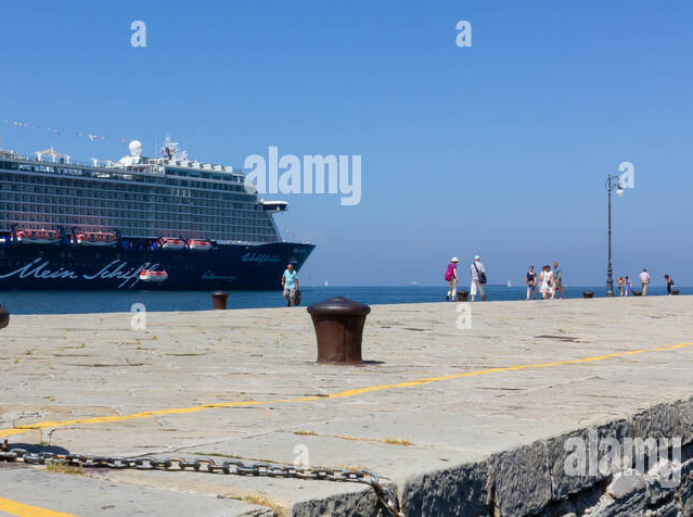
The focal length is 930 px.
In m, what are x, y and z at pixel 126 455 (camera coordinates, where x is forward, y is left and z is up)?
(3.80, 0.91, -0.81)

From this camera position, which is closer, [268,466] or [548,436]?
[268,466]

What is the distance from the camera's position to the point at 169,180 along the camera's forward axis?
76151 mm

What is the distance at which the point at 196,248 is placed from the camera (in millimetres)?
75326

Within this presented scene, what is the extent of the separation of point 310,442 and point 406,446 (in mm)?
410

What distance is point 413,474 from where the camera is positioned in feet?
11.0

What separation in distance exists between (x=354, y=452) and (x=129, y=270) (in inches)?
2767

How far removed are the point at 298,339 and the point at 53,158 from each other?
6333 cm

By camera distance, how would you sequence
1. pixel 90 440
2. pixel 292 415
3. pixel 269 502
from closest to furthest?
pixel 269 502 < pixel 90 440 < pixel 292 415

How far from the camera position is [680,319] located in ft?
61.6

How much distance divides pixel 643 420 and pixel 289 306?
17665 mm

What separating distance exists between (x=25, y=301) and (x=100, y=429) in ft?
185

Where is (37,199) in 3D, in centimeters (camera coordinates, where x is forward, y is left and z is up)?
(6947, 2353, 448)

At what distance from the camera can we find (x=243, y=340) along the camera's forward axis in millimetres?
11531

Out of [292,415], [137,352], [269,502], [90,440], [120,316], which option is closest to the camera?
[269,502]

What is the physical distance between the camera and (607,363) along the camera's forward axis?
876cm

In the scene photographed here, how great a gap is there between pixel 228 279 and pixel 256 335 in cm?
6688

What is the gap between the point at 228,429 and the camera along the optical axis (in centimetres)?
451

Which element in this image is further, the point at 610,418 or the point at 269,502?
the point at 610,418

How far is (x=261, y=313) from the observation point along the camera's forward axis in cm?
1858

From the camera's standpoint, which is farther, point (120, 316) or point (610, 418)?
point (120, 316)

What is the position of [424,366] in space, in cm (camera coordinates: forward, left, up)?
(828, -68, -95)

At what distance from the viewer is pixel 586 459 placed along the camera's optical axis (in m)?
4.70
